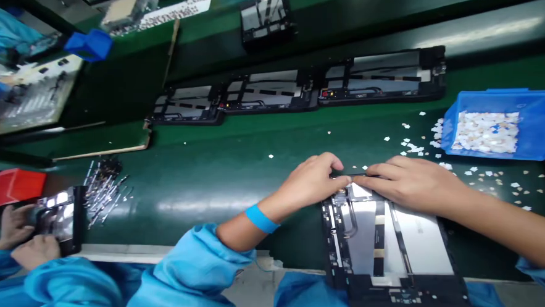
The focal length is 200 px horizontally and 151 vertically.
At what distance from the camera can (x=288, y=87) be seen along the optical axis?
504 millimetres

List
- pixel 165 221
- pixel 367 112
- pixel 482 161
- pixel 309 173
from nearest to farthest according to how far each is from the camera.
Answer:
pixel 309 173, pixel 482 161, pixel 367 112, pixel 165 221

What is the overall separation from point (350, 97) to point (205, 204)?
45.3 centimetres

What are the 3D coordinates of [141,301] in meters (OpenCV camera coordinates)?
(-0.148, 0.220, 0.206)

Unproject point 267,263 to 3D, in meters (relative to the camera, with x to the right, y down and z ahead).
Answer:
(-0.011, 0.282, 0.347)

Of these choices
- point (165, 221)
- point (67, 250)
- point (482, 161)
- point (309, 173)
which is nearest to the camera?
point (309, 173)

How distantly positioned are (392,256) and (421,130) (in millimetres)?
306

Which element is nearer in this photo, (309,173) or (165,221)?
(309,173)

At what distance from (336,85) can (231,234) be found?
445 mm

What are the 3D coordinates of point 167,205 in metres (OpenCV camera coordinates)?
(-0.261, 0.174, 0.498)

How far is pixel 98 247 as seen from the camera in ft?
1.726

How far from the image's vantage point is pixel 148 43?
83.8 centimetres

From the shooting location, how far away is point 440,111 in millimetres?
368

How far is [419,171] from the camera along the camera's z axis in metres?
0.237

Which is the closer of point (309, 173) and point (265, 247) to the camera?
point (309, 173)

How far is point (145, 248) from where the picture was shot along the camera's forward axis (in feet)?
1.544

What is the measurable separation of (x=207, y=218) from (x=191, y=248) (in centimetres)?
20.7

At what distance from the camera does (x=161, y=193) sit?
525 millimetres

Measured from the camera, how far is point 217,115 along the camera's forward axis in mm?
556

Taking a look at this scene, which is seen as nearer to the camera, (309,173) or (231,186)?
(309,173)

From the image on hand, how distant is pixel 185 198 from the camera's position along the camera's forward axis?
19.21 inches

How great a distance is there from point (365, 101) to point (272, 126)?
219 mm

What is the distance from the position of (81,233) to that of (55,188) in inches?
10.67
